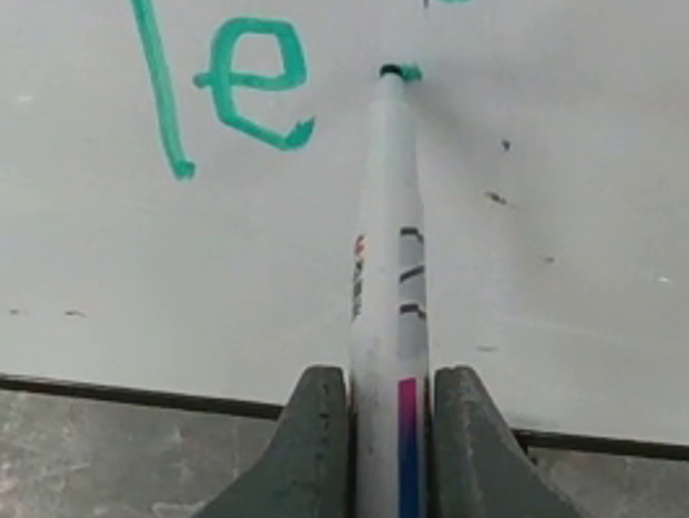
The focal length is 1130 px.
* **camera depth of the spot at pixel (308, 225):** 217 mm
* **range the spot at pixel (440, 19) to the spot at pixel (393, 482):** 86 mm
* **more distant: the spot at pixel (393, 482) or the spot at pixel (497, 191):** the spot at pixel (497, 191)
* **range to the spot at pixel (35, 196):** 223 mm
